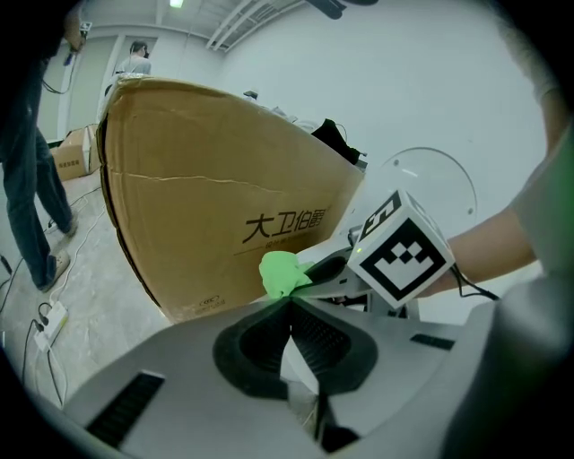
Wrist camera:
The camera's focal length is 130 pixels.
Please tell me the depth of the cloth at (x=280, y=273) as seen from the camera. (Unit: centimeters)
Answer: 18.2 cm
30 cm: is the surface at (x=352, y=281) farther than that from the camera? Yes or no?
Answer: No
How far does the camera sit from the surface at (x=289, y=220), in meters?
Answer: 0.386 m
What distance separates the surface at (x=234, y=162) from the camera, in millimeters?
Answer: 188 mm
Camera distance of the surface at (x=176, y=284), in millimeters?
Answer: 235 mm
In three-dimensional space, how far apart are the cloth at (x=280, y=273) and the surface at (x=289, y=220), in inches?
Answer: 8.8 in
